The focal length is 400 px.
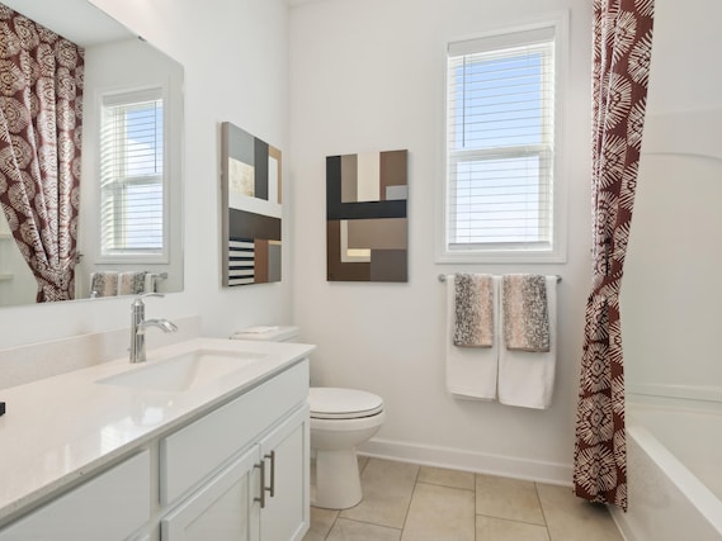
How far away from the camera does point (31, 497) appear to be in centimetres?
54

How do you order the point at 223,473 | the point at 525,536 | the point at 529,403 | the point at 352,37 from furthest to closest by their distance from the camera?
the point at 352,37 > the point at 529,403 > the point at 525,536 > the point at 223,473

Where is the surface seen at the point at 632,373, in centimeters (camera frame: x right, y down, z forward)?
(140, 53, 207)

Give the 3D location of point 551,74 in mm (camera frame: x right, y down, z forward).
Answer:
(1000, -1033, 2115)

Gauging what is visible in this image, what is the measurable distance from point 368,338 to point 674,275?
1.62 metres

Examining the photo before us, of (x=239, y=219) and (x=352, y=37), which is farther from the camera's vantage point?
(x=352, y=37)

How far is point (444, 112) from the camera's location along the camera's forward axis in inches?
88.4

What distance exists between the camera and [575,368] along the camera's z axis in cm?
208

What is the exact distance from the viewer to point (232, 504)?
1.05 metres

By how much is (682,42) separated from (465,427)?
2255mm

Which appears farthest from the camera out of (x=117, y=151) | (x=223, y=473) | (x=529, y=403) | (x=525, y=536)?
(x=529, y=403)

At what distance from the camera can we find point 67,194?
46.9 inches

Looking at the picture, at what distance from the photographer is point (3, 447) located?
0.67 metres

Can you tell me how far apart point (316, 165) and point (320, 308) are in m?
0.89

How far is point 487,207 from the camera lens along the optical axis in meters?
2.23

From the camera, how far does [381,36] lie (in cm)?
235

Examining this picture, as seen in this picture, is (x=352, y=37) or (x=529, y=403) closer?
(x=529, y=403)

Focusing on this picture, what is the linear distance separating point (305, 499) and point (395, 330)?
106 cm

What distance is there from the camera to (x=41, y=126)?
3.66ft

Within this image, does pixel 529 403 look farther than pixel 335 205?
No

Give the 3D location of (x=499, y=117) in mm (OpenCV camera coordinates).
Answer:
(761, -845, 2214)

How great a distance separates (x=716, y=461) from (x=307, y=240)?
7.43 ft

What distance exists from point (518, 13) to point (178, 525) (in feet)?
8.47
